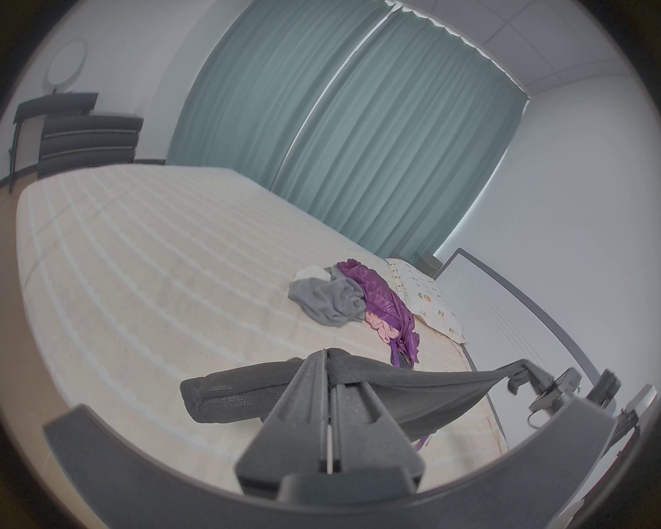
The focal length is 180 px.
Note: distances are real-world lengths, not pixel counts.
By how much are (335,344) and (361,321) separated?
6.19 inches

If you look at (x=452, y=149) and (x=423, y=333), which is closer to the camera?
(x=423, y=333)

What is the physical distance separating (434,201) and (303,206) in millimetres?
1230

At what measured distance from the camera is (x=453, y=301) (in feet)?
3.43

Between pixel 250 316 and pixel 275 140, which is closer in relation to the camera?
pixel 250 316

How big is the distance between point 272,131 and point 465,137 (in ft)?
5.87

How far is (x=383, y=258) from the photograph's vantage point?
5.786ft

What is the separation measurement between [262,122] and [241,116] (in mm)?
265

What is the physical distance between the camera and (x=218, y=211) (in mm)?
633

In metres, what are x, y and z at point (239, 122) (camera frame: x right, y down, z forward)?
(-0.898, -1.406, 1.356)

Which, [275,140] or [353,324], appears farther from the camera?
[275,140]

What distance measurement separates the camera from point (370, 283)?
55.5cm

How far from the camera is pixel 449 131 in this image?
1.17 m

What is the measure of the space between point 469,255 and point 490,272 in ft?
0.91

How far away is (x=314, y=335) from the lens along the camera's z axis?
420mm

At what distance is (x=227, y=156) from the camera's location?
1.51 meters

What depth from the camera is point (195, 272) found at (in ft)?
1.19

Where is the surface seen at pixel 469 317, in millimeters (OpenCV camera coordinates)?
(823, 315, 866)

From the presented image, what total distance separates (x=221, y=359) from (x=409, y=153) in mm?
1775

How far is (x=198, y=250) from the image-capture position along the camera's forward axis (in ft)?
1.37

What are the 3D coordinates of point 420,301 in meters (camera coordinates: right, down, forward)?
(0.458, 0.187, 0.830)

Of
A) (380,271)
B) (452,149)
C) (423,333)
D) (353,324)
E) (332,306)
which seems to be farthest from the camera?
(452,149)

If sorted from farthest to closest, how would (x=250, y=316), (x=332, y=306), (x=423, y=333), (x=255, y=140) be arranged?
(x=255, y=140) > (x=423, y=333) > (x=332, y=306) > (x=250, y=316)
